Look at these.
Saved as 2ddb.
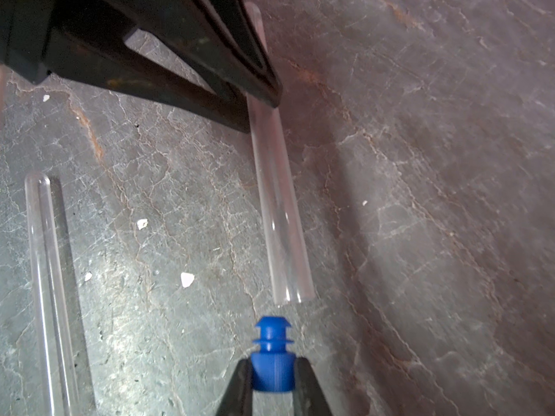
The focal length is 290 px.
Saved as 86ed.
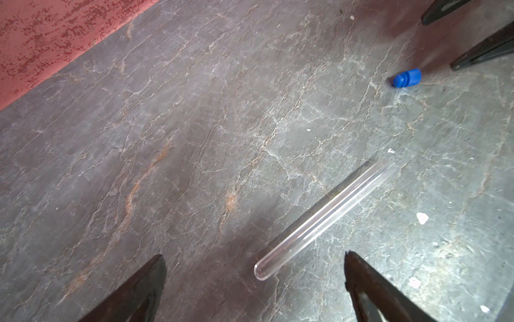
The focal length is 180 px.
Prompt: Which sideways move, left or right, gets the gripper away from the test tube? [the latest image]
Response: Left

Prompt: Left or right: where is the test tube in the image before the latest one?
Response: Left

